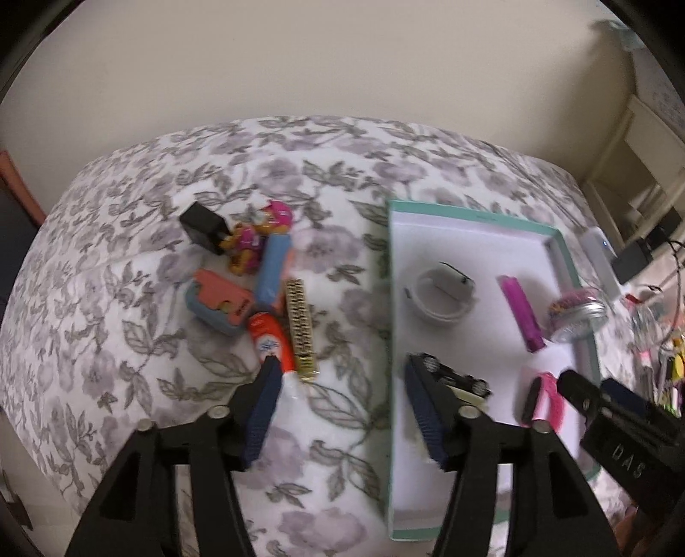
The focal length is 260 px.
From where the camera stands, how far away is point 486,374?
0.640ft

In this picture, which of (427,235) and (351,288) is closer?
(351,288)

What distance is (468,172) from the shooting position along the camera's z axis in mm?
314

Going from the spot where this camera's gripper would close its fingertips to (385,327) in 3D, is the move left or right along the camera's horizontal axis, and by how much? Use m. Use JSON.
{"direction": "right", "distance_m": 0.037}

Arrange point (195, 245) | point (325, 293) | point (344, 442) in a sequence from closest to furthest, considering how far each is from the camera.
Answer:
point (344, 442), point (325, 293), point (195, 245)

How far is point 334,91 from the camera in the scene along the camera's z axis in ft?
1.152

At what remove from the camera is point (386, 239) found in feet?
0.849

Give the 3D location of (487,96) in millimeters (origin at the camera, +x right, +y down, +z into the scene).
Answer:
(253, -344, 306)

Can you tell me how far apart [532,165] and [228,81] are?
580mm

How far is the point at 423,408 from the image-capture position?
0.084m

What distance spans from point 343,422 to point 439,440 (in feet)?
0.442

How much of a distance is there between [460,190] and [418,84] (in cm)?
21.9

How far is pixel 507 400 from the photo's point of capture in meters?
0.183

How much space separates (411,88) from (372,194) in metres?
0.246

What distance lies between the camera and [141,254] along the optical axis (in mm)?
254

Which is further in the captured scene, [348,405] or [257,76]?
[257,76]

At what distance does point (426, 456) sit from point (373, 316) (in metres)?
0.125

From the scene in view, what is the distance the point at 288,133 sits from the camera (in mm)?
354

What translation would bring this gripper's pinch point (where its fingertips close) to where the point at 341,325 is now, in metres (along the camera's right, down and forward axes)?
(0.001, -0.009, 0.089)

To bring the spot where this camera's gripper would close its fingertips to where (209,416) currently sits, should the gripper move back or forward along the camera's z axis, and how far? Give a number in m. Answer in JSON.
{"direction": "back", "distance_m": 0.060}

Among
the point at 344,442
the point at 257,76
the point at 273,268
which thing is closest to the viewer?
the point at 344,442

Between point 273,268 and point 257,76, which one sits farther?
point 257,76

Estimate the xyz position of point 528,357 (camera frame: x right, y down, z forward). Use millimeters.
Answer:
(178, 60, 199)

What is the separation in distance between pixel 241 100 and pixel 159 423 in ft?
1.690

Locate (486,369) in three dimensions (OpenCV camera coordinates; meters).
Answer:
(0.126, 0.065, 0.197)

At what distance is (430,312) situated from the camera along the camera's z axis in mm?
202

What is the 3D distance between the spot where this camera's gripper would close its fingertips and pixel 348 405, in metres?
0.078
